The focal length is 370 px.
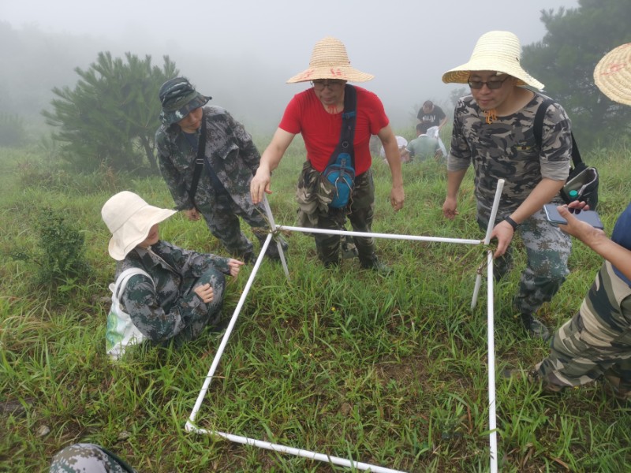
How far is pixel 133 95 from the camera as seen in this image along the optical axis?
7020 millimetres

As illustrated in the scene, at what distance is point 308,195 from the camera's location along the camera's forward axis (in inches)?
109

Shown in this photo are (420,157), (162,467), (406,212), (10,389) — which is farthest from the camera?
(420,157)

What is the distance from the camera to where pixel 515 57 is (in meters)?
1.95

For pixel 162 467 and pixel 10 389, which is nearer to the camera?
pixel 162 467

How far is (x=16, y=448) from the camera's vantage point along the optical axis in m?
1.98

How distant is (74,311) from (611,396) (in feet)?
12.0

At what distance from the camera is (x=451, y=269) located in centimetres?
340

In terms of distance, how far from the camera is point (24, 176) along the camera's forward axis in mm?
6676

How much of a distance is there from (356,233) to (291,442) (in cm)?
125

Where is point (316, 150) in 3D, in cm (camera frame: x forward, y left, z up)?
(264, -1, 62)

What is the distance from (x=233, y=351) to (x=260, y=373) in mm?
255

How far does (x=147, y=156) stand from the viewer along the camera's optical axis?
7910 mm

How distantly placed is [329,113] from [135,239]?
4.71 feet

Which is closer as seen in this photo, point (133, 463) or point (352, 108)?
point (133, 463)

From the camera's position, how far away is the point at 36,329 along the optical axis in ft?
8.75

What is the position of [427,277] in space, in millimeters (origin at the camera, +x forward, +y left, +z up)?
(3066, -930, -336)

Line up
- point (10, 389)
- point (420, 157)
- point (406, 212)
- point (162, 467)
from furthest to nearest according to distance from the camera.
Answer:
point (420, 157)
point (406, 212)
point (10, 389)
point (162, 467)

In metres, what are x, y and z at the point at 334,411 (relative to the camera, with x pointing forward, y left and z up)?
(2.12, -0.11, -1.00)

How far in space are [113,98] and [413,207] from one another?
5921mm

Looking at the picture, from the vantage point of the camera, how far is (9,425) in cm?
207

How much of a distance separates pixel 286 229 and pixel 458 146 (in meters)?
1.31

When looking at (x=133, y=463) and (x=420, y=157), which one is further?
(x=420, y=157)
